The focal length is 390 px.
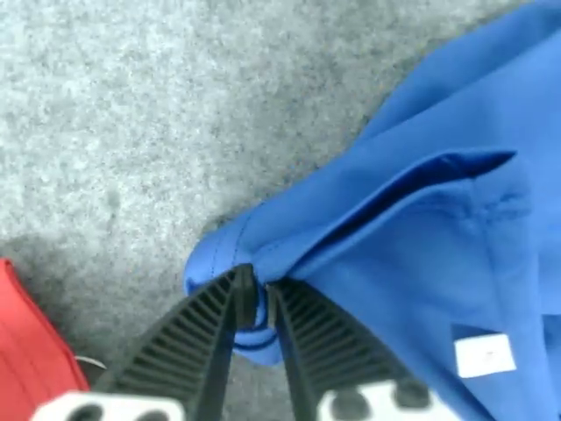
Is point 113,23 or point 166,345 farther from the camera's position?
point 113,23

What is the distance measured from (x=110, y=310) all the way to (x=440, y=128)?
0.142 m

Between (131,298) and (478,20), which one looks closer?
(478,20)

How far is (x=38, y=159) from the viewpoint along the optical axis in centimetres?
14.9

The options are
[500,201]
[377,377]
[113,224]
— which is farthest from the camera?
[113,224]

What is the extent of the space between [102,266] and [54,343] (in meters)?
0.032

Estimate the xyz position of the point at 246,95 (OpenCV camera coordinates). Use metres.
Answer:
(-0.012, -0.042, 0.144)

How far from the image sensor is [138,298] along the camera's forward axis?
0.527 feet

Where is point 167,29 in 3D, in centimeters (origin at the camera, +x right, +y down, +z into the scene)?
(-3.9, -6.4, 13.9)

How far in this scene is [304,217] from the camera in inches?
5.19

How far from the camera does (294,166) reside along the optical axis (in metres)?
0.149

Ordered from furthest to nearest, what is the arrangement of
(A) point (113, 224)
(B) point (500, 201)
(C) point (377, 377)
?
1. (A) point (113, 224)
2. (B) point (500, 201)
3. (C) point (377, 377)

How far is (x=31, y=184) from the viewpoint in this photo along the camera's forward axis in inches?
5.93

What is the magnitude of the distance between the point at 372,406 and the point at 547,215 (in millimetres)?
101

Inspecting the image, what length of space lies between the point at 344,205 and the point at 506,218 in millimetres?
54

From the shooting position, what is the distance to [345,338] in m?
0.095

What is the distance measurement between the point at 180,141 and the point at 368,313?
94mm

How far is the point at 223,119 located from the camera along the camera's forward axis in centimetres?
14.6

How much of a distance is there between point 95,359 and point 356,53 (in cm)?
15.9

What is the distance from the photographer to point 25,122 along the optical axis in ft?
0.478

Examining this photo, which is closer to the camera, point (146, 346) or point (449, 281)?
point (146, 346)

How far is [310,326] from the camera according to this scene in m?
0.100

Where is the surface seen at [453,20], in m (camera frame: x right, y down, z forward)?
(0.061, -0.066, 0.139)
